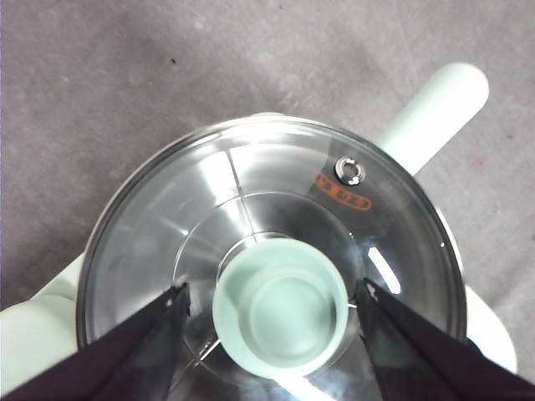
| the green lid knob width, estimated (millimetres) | 48 |
